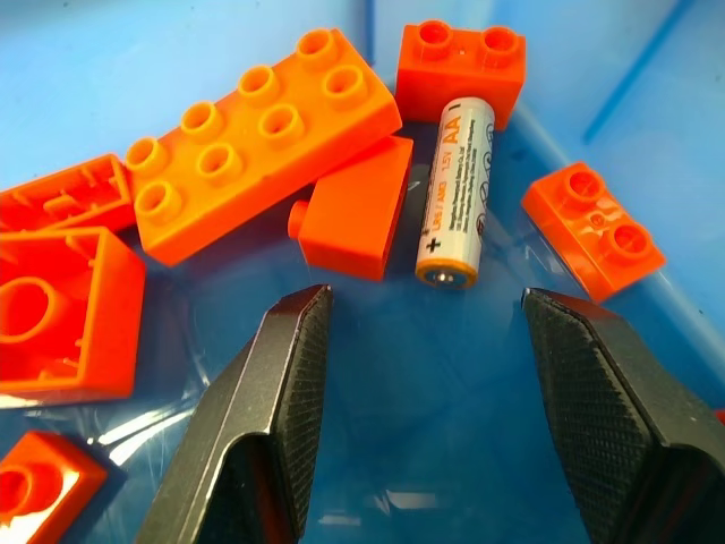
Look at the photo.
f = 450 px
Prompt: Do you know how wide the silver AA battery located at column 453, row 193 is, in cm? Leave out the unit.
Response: 1.4

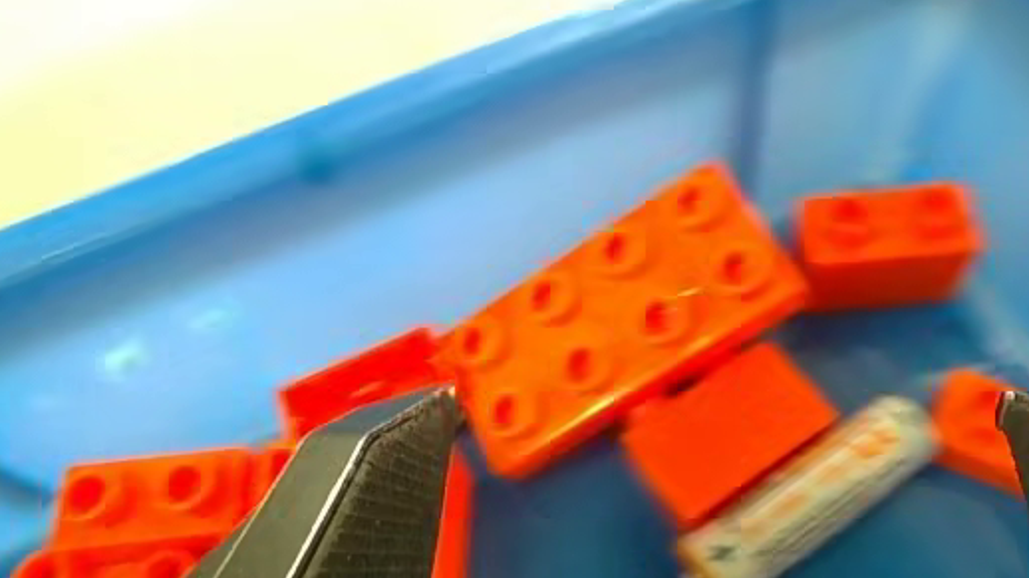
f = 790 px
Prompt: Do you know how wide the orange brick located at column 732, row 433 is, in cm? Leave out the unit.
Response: 2.0

